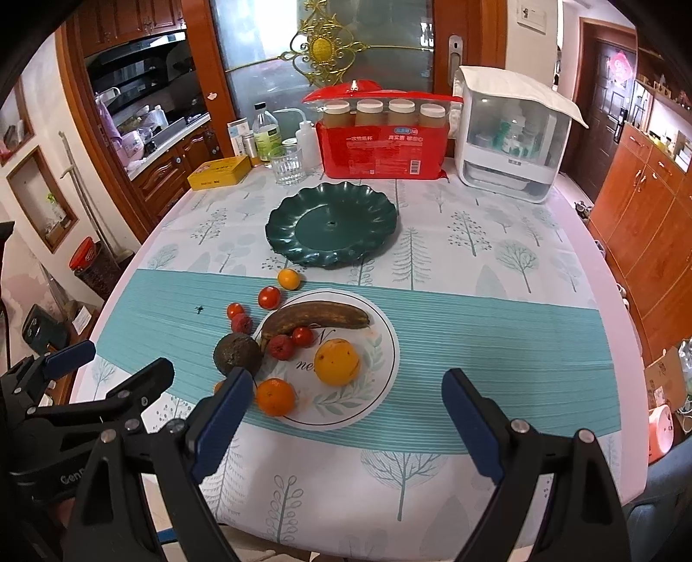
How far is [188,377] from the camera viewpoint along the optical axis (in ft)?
1.07

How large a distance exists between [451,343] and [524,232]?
12.72 inches

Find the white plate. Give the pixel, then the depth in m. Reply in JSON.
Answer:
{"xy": [381, 389], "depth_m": 0.306}

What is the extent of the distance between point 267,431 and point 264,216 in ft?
1.40

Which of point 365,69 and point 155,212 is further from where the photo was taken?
point 155,212

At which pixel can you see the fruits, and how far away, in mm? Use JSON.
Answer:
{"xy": [302, 335], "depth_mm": 334}

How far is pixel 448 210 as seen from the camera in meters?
0.50

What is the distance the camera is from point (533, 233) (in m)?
0.45

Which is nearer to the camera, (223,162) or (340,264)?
(340,264)

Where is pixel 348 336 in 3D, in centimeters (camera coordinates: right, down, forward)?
(0.2, 5.2, 35.2)

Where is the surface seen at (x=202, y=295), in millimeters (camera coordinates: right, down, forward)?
(-255, -4, 416)

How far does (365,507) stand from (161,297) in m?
0.49

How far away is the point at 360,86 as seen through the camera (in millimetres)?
417

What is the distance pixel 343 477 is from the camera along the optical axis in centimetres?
24.6

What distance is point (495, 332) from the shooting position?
333mm

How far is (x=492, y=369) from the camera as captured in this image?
0.995 feet

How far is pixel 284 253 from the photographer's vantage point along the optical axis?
0.42 meters

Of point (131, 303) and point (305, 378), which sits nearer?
point (305, 378)

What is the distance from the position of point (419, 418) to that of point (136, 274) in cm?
63.9
